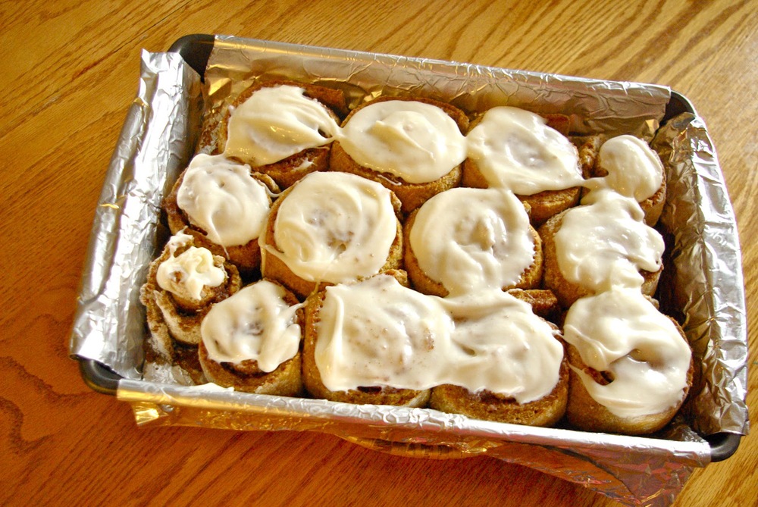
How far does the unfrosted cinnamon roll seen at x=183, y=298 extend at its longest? Roughly 60 millimeters.
